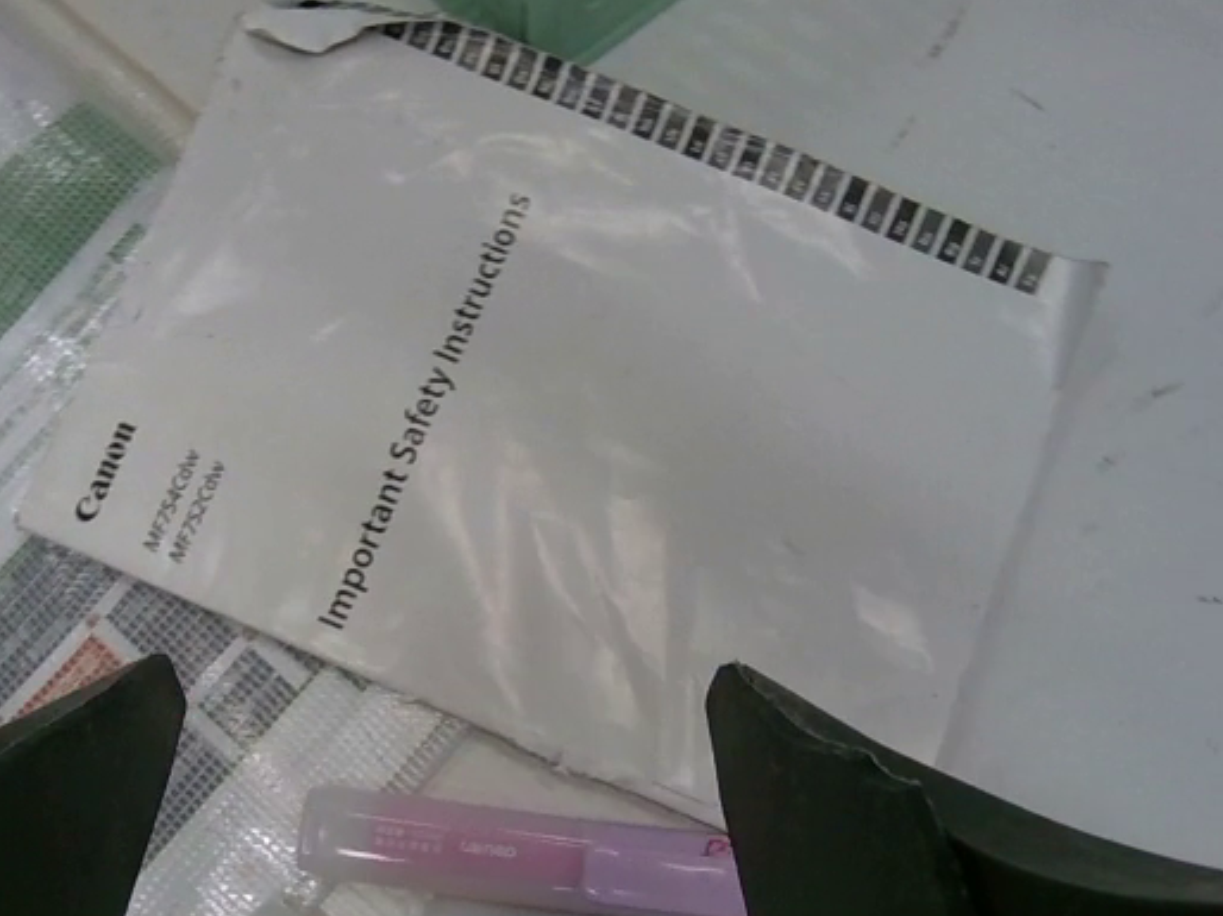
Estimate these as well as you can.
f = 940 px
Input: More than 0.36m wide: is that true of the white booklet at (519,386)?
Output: No.
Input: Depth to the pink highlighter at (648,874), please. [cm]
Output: 23.3cm.
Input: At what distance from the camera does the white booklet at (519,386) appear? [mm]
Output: 257mm.
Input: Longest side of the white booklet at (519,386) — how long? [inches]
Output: 10.0in.
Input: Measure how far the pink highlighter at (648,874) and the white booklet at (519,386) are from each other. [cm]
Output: 13.3cm.
